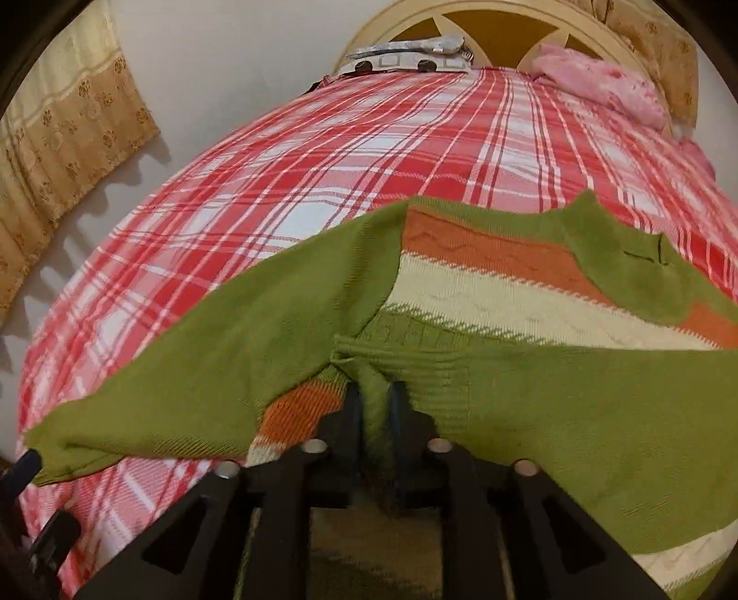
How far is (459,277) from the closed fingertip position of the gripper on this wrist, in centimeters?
8.2

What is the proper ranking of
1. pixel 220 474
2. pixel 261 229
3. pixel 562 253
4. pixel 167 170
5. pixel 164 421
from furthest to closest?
pixel 167 170
pixel 261 229
pixel 562 253
pixel 164 421
pixel 220 474

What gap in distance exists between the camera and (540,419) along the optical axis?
0.10 metres

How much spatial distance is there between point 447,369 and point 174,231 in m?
0.35

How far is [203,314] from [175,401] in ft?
0.21

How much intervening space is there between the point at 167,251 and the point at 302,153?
0.21m

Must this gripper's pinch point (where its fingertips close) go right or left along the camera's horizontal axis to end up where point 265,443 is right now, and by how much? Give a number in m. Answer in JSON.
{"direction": "left", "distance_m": 0.042}

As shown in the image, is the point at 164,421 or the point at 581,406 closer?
the point at 581,406

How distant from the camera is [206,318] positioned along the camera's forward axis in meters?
0.17

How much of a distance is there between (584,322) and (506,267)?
5.8 cm

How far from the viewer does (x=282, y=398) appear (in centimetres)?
10.9

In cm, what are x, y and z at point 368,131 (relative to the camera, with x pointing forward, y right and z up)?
(33.4, -0.4, 25.8)

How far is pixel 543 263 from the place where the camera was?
0.15m

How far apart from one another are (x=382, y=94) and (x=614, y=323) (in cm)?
69.2

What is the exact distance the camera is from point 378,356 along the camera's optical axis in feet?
0.39

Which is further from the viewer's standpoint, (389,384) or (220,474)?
(389,384)

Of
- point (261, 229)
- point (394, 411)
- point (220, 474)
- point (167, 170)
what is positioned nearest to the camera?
point (220, 474)

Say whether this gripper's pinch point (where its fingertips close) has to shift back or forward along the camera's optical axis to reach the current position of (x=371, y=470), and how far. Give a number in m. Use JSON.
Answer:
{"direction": "back", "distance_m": 0.037}

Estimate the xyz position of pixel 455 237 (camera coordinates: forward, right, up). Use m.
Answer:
(0.171, 0.053, 0.051)

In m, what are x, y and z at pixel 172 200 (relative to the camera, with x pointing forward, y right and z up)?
(0.358, -0.332, 0.195)

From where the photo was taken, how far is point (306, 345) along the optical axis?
130mm

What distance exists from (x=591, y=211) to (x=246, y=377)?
250 mm

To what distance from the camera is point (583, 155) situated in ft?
0.82

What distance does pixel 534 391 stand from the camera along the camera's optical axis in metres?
0.11

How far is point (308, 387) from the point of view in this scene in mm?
113

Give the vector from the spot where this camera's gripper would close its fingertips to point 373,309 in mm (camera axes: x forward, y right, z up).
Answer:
(21, 0, 41)
